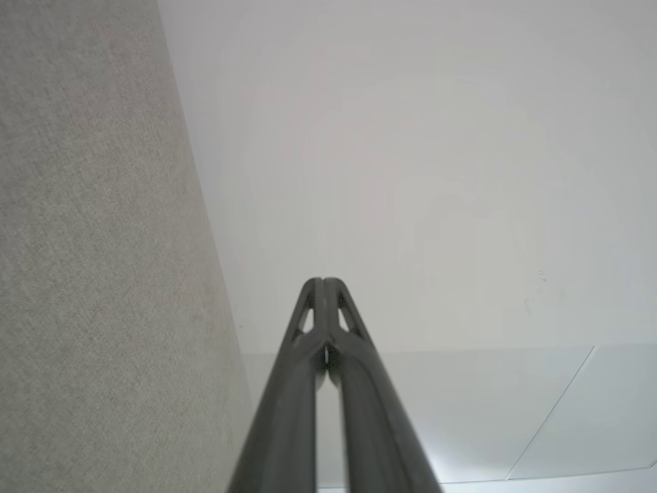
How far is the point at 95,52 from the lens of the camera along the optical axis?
7.74 inches

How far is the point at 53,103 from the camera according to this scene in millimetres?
165

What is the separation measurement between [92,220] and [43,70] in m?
0.079

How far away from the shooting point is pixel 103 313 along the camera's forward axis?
0.195 metres

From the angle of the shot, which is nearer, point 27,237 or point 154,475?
point 27,237

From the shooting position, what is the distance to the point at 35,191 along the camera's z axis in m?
0.153

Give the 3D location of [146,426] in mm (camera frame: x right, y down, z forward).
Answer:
(-126, 125, 231)

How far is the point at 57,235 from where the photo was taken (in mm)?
165

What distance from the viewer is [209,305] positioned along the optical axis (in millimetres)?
359

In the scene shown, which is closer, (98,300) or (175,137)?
(98,300)

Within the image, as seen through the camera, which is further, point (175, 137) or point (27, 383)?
point (175, 137)

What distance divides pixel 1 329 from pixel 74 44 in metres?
0.156

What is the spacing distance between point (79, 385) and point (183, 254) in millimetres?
142

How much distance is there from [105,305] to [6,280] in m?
0.061

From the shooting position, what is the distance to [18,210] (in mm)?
145

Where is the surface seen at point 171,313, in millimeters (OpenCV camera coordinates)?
(-127, 54, 272)

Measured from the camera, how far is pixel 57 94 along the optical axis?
16.7cm

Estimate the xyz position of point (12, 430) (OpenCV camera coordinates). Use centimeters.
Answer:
(-13.8, 8.1, 14.1)

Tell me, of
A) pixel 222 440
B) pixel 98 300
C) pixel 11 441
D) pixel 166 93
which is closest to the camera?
pixel 11 441

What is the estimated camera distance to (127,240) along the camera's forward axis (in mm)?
220

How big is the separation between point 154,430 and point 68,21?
0.872ft

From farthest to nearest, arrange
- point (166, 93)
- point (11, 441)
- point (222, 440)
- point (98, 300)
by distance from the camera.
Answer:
1. point (222, 440)
2. point (166, 93)
3. point (98, 300)
4. point (11, 441)

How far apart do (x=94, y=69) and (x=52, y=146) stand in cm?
6.6
